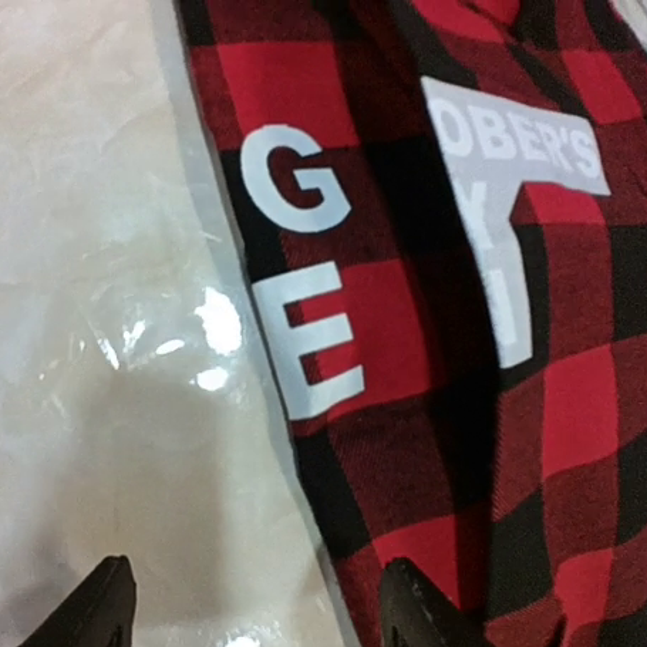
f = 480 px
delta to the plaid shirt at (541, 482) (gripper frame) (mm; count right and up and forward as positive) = [78, 2, 24]
